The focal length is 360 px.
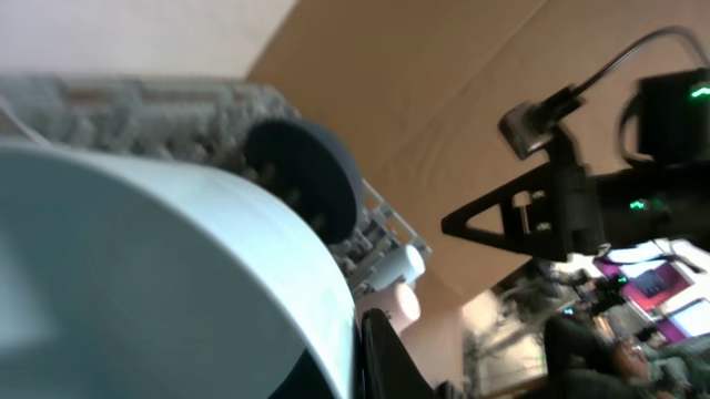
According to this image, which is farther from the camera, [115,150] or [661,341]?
[661,341]

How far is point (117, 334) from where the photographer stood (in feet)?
0.405

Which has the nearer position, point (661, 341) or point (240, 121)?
point (240, 121)

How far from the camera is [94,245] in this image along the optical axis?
11.9cm

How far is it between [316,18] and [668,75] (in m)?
0.739

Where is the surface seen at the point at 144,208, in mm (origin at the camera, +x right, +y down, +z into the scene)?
(-70, 3, 117)

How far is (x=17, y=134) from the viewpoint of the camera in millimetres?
291

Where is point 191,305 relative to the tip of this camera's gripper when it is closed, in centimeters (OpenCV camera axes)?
(-5.8, 0.4, 3.2)

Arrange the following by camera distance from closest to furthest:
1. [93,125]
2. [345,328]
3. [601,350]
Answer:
[345,328] < [93,125] < [601,350]

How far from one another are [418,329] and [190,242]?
63.7 centimetres

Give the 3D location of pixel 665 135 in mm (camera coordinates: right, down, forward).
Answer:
(224, -47, 259)

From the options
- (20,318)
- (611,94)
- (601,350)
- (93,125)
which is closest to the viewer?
(20,318)

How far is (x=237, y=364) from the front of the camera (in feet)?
0.415

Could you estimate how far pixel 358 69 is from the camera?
0.843 m

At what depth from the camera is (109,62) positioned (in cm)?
53.3

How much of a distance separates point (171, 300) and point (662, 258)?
0.323m

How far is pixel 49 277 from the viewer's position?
114mm

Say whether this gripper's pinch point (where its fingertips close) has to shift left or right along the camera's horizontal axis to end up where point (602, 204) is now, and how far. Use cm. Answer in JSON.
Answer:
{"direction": "right", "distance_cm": 18.8}

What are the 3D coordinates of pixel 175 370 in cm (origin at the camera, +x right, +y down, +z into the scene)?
(-6.4, 6.0, 12.6)

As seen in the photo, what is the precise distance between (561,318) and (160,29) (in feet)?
7.021

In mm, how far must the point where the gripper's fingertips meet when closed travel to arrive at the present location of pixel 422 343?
628

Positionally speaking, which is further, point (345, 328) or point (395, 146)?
point (395, 146)

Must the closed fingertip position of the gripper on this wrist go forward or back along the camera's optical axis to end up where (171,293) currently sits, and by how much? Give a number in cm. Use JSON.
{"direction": "forward", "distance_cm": 3.1}

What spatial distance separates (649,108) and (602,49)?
561 millimetres

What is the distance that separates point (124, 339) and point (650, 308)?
2.832 meters

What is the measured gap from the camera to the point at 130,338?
12.5cm

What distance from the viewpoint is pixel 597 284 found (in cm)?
215.8
